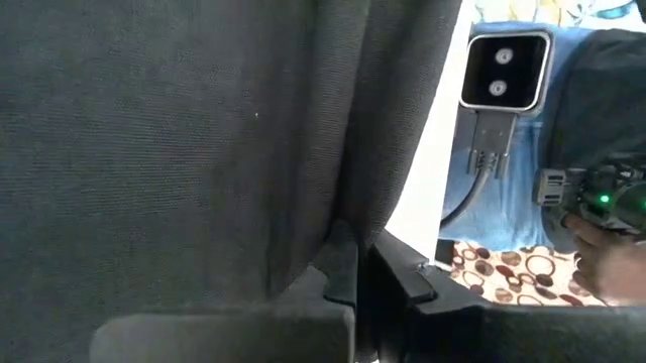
Q: What's the straight distance from the spot at pixel 394,147 over to the spot at pixel 628,171? (Unit: cm)
A: 54.2cm.
Q: Find the depth of the spot at pixel 394,147. (Unit: cm)
A: 10.3cm.
Q: Depth-wise, the spot at pixel 491,265 or the spot at pixel 628,171: which comes first?
A: The spot at pixel 628,171.
Q: What depth does the camera see the spot at pixel 355,229 at? (Unit: cm)
A: 9.8cm.
